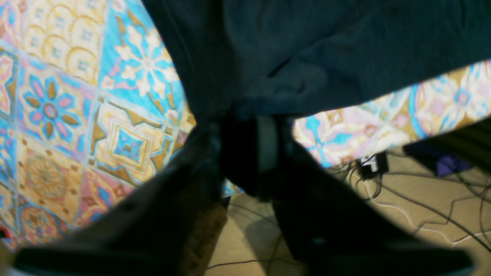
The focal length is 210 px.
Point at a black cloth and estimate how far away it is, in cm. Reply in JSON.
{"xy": [297, 58], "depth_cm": 16.7}
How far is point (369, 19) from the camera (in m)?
0.152
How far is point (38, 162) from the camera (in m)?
0.239
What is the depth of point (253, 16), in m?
0.158
